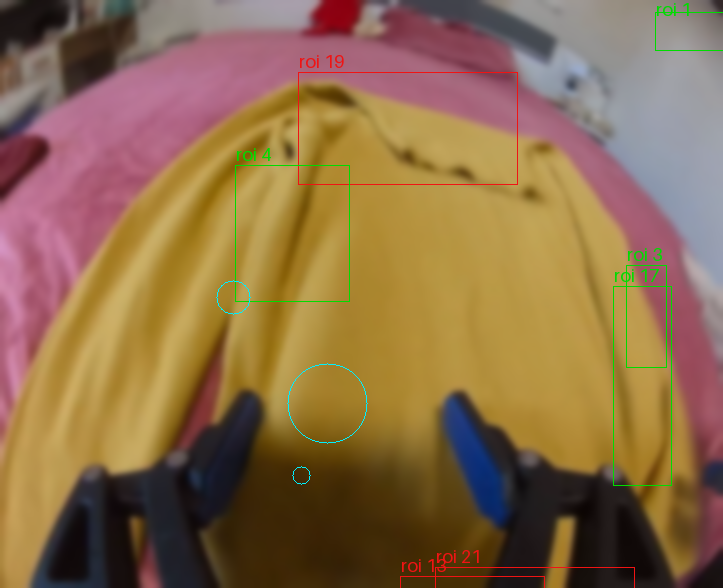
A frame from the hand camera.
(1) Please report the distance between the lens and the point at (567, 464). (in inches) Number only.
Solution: 4.2
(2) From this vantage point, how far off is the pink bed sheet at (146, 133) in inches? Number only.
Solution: 8.2
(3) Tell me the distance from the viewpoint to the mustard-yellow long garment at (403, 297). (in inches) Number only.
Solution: 5.6
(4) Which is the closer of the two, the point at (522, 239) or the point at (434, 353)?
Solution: point at (434, 353)
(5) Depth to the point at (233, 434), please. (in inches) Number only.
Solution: 3.0
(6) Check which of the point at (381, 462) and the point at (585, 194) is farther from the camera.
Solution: point at (585, 194)
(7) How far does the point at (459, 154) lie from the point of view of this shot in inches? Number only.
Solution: 9.2
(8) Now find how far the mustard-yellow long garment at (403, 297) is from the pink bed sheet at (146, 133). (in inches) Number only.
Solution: 10.4
